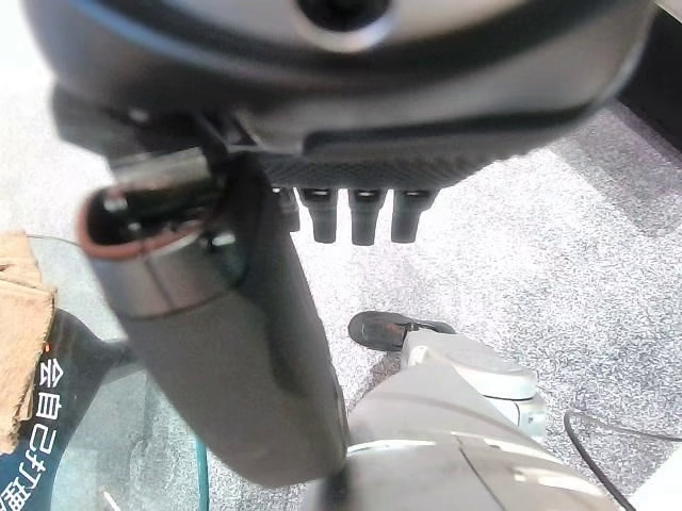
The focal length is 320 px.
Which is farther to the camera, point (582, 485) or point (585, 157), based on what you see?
point (585, 157)

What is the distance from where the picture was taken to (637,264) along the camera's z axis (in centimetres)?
54.2

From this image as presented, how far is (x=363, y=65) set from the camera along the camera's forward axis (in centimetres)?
4.3

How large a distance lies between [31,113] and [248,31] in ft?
3.792

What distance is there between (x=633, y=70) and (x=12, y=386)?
0.898 m

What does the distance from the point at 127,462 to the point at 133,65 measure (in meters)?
0.829

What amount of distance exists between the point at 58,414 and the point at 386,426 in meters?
0.326

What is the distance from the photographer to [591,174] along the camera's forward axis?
22.31 inches

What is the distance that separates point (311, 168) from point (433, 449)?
4.76 inches

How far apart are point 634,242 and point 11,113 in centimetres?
144.5

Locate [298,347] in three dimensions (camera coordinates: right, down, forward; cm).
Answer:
(-0.9, 1.7, 6.8)

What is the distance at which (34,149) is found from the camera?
0.791 m

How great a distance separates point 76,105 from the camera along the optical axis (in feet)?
0.152

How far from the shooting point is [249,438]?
75 mm

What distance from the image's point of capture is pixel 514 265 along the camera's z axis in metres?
0.569

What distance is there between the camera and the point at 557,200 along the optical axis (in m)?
0.570

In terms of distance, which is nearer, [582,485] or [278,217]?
[278,217]

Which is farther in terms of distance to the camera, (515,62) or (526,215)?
(526,215)

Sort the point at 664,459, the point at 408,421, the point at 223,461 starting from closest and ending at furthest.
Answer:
the point at 223,461 < the point at 408,421 < the point at 664,459

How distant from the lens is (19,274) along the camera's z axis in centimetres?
30.4

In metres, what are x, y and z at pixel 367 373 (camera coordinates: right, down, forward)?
(0.051, 0.194, 0.589)

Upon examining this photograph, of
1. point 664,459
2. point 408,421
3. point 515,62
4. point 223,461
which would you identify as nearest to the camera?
point 515,62

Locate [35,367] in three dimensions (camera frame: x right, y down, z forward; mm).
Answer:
(-282, 93, 295)
